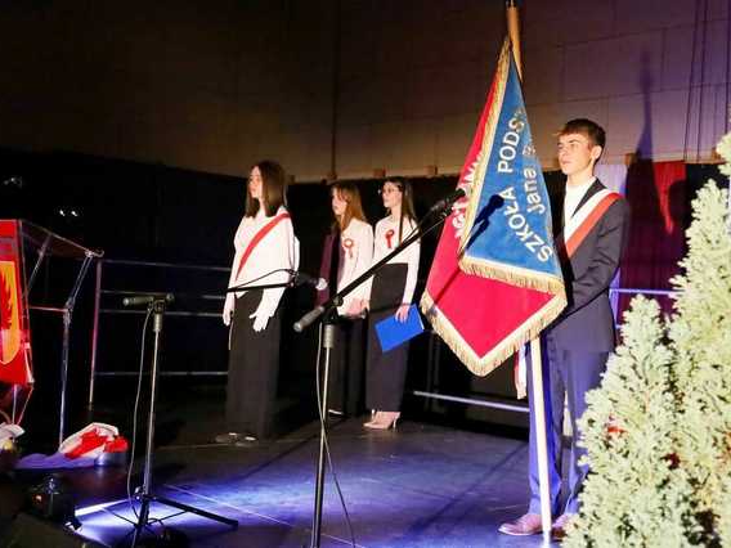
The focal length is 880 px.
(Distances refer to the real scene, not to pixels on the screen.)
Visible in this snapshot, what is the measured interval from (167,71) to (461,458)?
16.6ft

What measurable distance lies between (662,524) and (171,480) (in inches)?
117

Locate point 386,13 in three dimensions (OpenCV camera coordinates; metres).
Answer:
(0.21, -2.52, 8.49)

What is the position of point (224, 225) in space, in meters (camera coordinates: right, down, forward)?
(-1.30, -0.44, 8.10)

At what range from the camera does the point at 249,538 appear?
3.08 m

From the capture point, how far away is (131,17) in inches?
313

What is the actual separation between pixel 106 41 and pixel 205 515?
223 inches

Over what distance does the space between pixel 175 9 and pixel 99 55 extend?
1.04 metres

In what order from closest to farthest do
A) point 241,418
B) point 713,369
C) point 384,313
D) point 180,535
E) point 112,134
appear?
point 713,369 < point 180,535 < point 241,418 < point 384,313 < point 112,134

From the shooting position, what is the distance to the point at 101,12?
7.70 meters

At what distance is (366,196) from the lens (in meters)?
7.58

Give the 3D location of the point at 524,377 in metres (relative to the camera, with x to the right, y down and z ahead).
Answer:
(0.61, 0.40, 3.36)

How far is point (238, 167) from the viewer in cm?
883

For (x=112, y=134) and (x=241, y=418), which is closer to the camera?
(x=241, y=418)

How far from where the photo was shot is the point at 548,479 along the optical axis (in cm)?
312

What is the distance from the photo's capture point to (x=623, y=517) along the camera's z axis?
1410 millimetres

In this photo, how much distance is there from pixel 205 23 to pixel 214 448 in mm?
5145

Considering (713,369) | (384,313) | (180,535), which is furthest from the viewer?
(384,313)

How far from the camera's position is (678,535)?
1338mm

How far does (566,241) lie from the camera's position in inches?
127

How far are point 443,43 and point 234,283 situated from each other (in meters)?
4.01

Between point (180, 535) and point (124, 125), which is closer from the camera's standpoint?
point (180, 535)

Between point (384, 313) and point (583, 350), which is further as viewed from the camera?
point (384, 313)
